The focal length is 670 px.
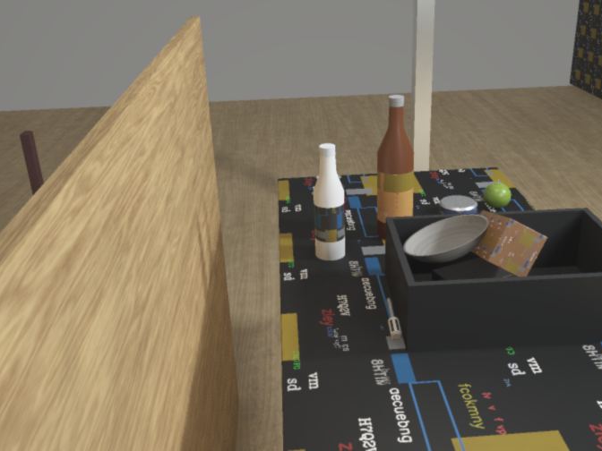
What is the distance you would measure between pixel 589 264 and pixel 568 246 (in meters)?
0.057

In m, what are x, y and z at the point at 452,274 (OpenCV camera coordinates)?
(0.266, 0.086, 1.172)

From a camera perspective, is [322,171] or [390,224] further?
[322,171]

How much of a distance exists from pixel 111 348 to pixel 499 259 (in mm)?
611

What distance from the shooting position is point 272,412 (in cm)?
205.5

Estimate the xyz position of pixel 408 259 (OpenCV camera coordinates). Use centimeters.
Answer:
(20.4, 6.3, 126.6)

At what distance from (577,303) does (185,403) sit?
2.134 feet

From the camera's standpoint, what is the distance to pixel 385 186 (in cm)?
137.9

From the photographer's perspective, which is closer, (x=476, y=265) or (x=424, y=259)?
(x=424, y=259)

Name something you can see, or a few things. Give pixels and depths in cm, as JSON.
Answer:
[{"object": "box", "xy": [510, 244], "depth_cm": 103.5}, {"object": "bowl", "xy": [447, 239], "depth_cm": 119.9}, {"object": "bottle", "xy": [394, 168], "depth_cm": 135.5}, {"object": "screwdriver", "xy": [393, 324], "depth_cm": 109.7}]

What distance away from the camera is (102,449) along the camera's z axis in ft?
2.122

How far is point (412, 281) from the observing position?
1.017 metres

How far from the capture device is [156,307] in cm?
93.3

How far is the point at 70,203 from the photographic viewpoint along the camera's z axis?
593 millimetres

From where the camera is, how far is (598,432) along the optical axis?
86.9cm

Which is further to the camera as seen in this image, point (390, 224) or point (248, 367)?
point (248, 367)

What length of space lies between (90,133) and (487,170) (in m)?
1.292

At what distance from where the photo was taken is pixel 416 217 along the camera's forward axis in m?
1.233
